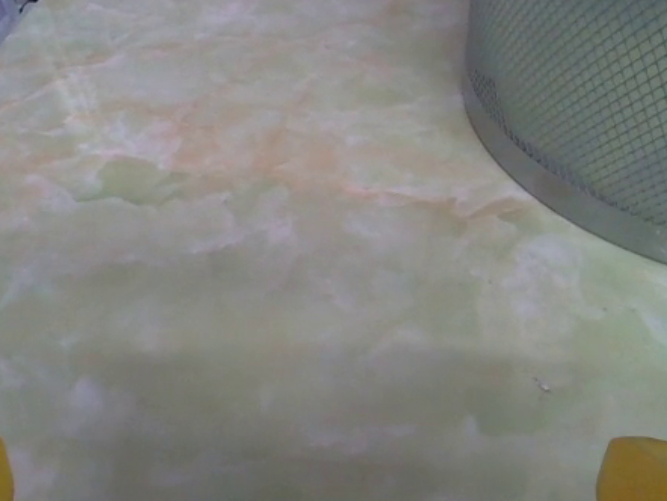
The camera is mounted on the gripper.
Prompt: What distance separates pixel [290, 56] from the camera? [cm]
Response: approximately 30.0cm

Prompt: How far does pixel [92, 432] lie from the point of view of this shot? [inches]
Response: approximately 6.7in

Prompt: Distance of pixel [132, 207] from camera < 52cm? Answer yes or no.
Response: yes

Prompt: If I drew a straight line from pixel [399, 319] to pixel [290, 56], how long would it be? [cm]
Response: approximately 16.6cm

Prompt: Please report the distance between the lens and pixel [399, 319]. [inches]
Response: approximately 7.6in

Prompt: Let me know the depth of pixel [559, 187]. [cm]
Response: approximately 21.5cm

